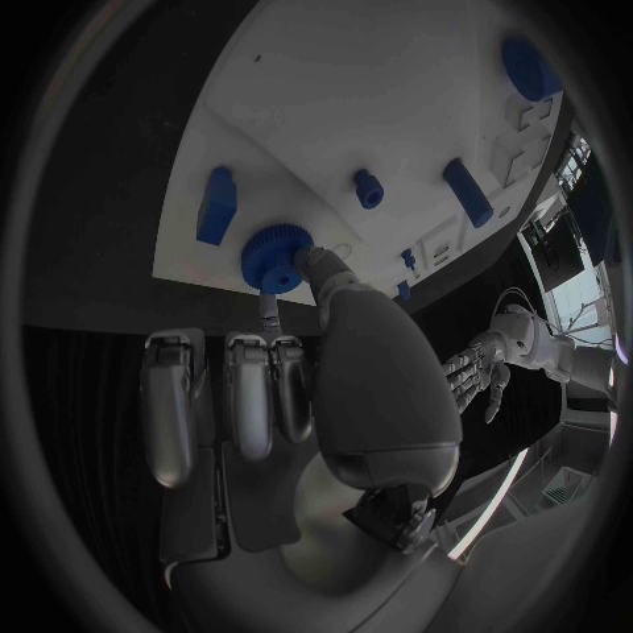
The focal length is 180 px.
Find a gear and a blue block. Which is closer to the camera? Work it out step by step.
Gear: pixel (273, 255), depth ~ 12.0 cm
Blue block: pixel (218, 203), depth ~ 6.1 cm
Comparison: 6.1 < 12.0
Closer to the camera: blue block
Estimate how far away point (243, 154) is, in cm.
6.9
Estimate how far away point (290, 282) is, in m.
0.147
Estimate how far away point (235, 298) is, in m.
0.183
